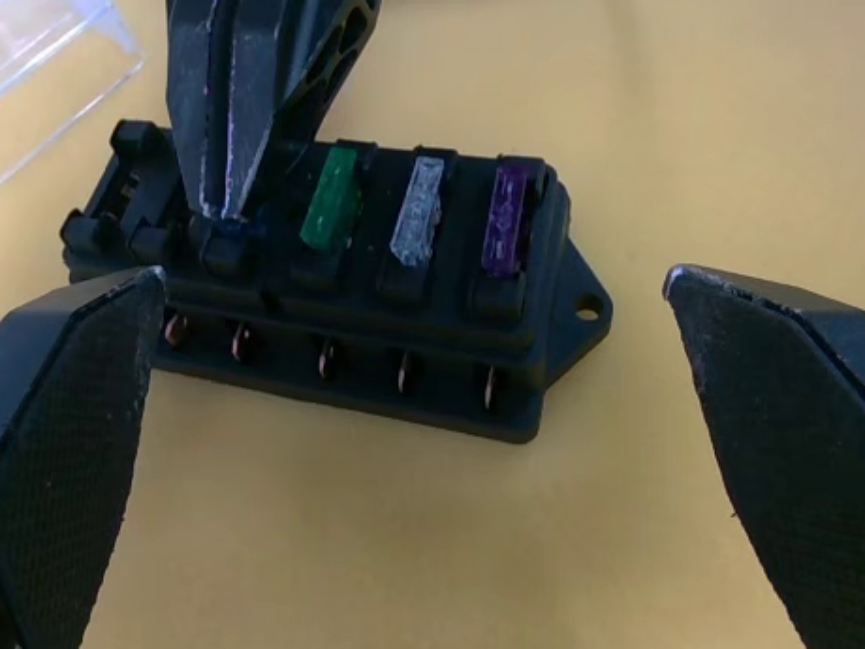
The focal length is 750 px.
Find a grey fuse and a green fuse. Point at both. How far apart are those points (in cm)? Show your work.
Grey fuse: pixel (418, 205), depth ≈ 13.4 cm
Green fuse: pixel (333, 198), depth ≈ 13.5 cm
Gap across the image ≈ 1.5 cm
Depth gap = 13.5 - 13.4 = 0.1 cm
Distance = √(gap across the image² + depth gap²) = √(1.5² + 0.1²) = 1.5 cm
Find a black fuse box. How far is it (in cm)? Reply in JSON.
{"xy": [365, 316], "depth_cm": 13.4}
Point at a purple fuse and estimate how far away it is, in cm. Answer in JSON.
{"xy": [506, 209], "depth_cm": 13.0}
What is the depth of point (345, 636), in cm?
12.6
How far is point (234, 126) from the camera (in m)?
0.13
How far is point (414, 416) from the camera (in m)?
0.14
